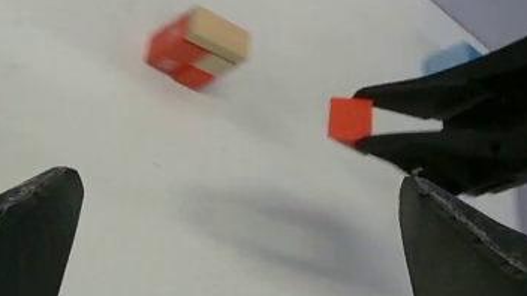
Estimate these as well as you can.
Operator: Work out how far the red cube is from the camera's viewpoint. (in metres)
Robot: 0.370 m
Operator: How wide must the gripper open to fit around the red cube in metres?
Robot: 0.027 m
